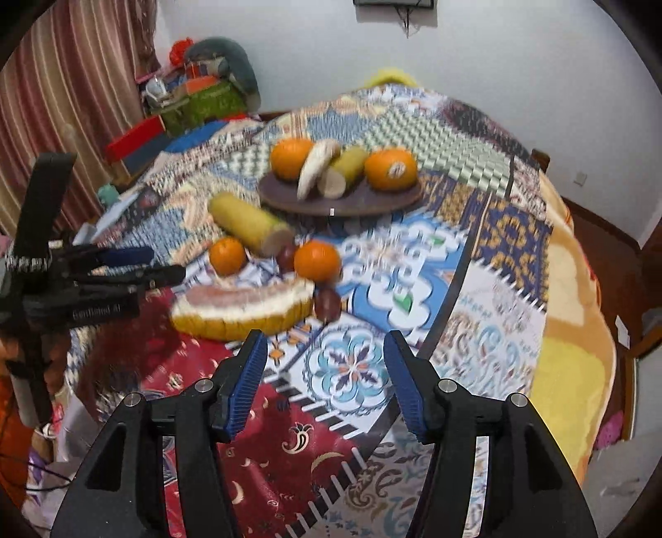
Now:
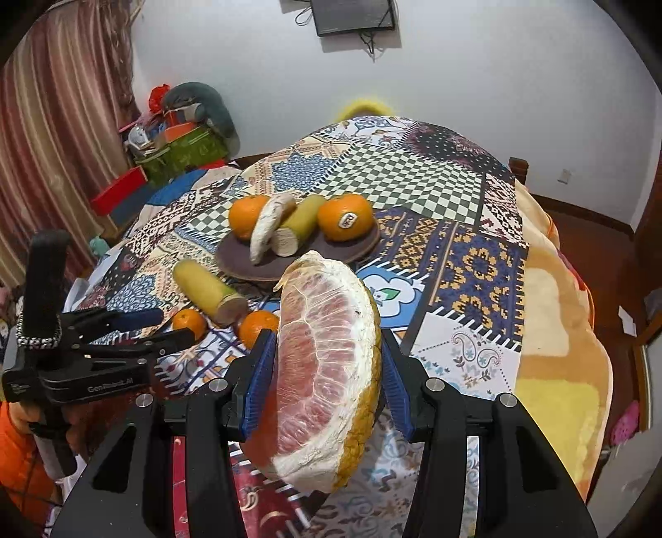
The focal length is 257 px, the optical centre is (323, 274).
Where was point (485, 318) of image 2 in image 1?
[518, 277]
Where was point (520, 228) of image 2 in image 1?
[544, 209]
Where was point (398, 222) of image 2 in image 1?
[437, 183]
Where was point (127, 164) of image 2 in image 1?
[143, 115]
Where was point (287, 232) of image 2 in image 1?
[335, 175]
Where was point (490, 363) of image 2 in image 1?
[522, 317]
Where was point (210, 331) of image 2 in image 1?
[249, 262]
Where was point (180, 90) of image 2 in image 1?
[204, 44]
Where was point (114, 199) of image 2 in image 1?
[129, 147]
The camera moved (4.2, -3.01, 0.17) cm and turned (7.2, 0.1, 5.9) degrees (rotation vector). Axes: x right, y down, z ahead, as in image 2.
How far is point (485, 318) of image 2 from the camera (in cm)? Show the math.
Same point in image 1: (518, 277)
Lens distortion: too large to triangulate
Estimated depth ~ 18.8 cm
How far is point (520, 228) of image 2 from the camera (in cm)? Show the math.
Same point in image 1: (544, 209)
Lens distortion: too large to triangulate
Estimated depth ~ 27.3 cm
